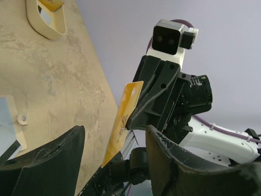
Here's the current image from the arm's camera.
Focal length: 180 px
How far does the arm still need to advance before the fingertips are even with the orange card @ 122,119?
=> 24 millimetres
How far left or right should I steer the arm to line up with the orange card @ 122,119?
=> 7 millimetres right
